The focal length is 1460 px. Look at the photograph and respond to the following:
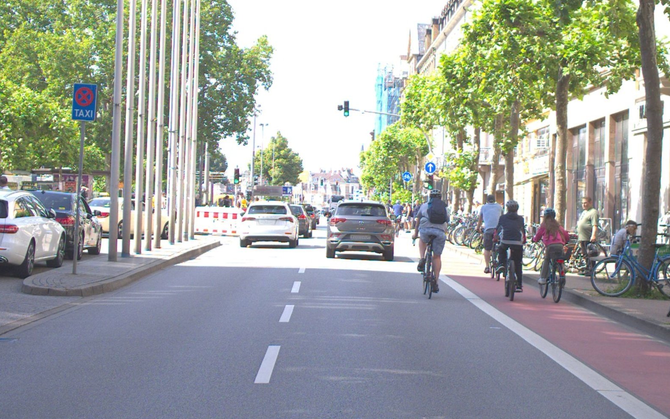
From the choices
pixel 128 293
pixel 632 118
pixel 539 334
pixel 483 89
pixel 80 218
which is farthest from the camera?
pixel 632 118

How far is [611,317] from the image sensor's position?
71.6 feet

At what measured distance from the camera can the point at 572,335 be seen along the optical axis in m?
18.1

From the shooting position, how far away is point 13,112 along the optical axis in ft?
174

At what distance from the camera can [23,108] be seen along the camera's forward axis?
5309 cm

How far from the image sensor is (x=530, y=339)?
17.2m

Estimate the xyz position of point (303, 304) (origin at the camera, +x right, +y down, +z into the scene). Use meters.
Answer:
(-0.47, 1.39, 21.39)

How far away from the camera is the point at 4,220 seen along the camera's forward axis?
24.4m

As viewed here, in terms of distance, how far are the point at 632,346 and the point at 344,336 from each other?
334 centimetres

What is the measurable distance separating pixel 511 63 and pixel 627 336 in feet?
58.2

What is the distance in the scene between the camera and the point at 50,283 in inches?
912

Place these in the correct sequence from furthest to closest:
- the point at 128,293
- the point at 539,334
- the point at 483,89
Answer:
the point at 483,89 > the point at 128,293 > the point at 539,334

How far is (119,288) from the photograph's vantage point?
23.6 meters

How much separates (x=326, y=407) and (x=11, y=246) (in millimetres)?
14627

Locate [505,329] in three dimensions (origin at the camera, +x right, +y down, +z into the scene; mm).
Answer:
(2138, 1499, 18333)

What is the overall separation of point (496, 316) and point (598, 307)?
306 centimetres

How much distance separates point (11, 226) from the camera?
2436 centimetres

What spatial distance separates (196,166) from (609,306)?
76.9 feet

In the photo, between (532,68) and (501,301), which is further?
(532,68)

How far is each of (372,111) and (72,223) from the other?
4734 cm

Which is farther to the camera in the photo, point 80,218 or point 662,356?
point 80,218

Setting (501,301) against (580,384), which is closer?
(580,384)

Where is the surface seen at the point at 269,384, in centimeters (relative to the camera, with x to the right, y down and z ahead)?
(-55, 146, 1222)
